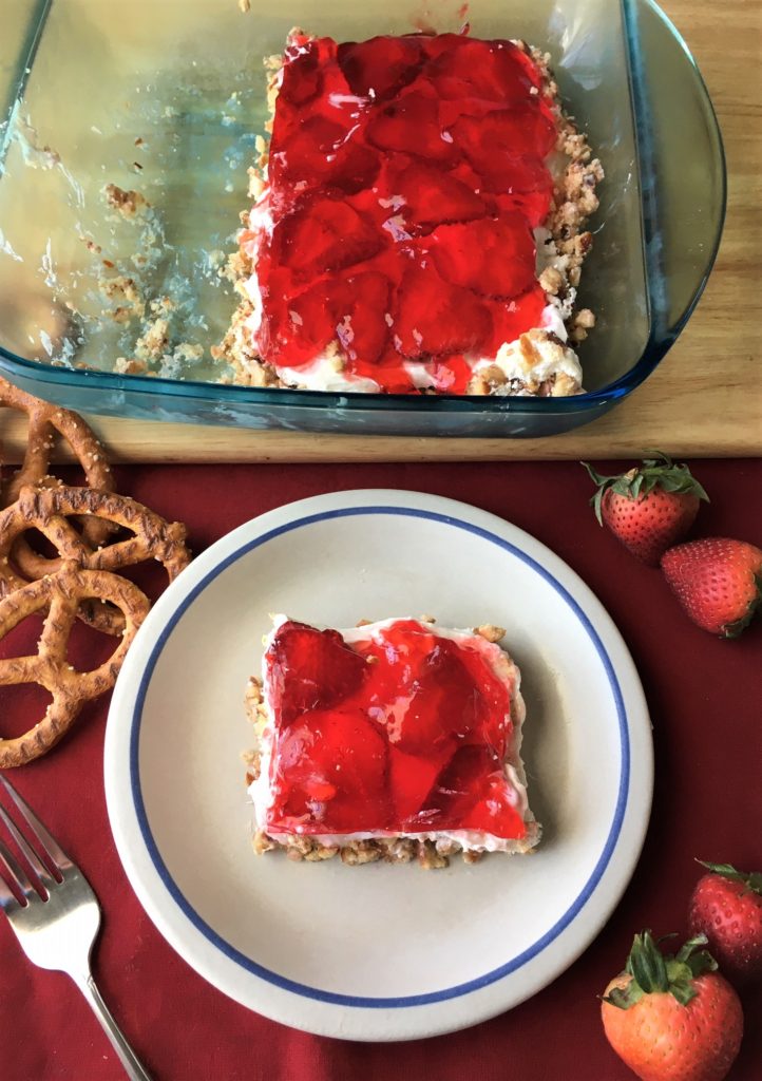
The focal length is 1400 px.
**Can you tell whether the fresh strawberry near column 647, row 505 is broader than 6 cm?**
nope

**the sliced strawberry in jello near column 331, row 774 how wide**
4.2 cm

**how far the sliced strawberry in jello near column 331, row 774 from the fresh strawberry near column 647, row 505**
15.1 cm

